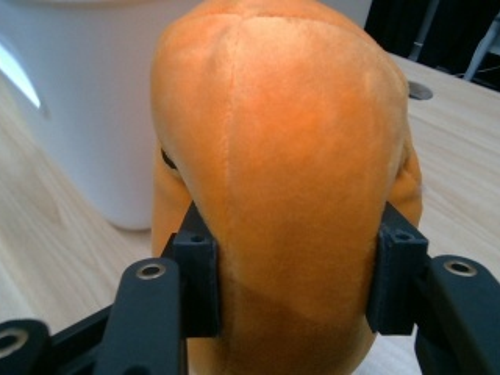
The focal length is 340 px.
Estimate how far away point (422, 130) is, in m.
0.349
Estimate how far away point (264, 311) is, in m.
0.077
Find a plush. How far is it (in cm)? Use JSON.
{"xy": [278, 88], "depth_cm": 6.8}
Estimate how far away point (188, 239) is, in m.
0.073
